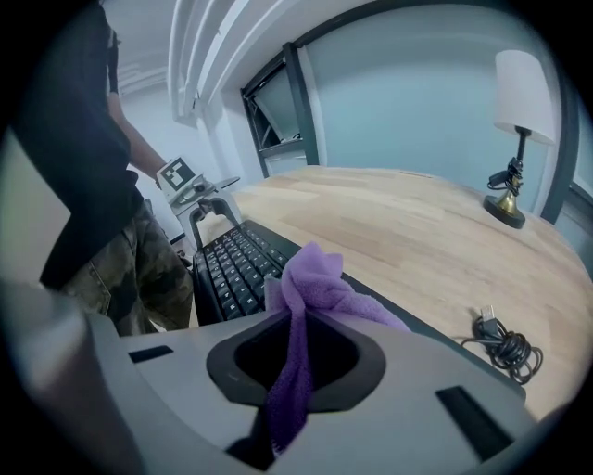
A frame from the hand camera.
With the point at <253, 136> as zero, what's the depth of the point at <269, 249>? -50.9 inches
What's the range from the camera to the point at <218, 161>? 72.4 inches
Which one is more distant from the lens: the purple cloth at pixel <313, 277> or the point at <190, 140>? the point at <190, 140>
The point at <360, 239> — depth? 7.9 inches
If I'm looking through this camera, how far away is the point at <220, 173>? 75.2 inches
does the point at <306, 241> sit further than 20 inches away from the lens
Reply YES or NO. NO
